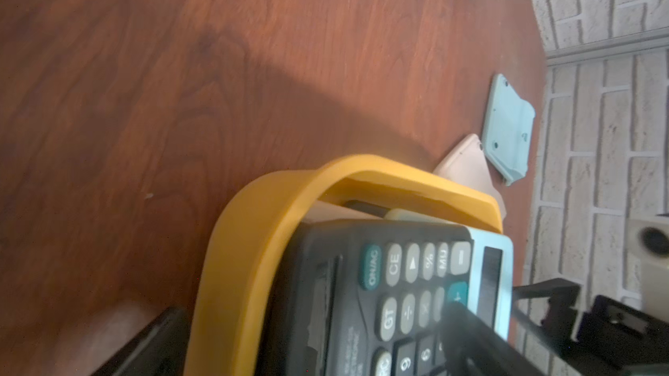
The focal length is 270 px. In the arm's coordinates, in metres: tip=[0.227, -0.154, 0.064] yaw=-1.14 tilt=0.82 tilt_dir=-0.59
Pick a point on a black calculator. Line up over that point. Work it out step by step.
Black calculator: at (368, 278)
Spot straight below the gripper: (316, 312)
Error right in the picture ≈ 0.011 m
Error up in the picture ≈ 0.014 m
Picture right, in the arm's axes = (cos(yaw), sin(yaw)) = (cos(-1.14), sin(-1.14)) = (0.418, -0.909)
Picture up, in the arm's axes = (-sin(yaw), cos(yaw)) = (0.909, 0.418)
Move = error right × picture right + error up × picture up = 0.011 × (0.418, -0.909) + 0.014 × (0.909, 0.418) = (0.017, -0.004) m
New position = tip + move = (0.227, -0.154) + (0.017, -0.004) = (0.244, -0.158) m
Length of the move = √(0.017² + (-0.004)²) = 0.017 m
Lined up already (within 0.02 m)? 0.017 < 0.02, so yes
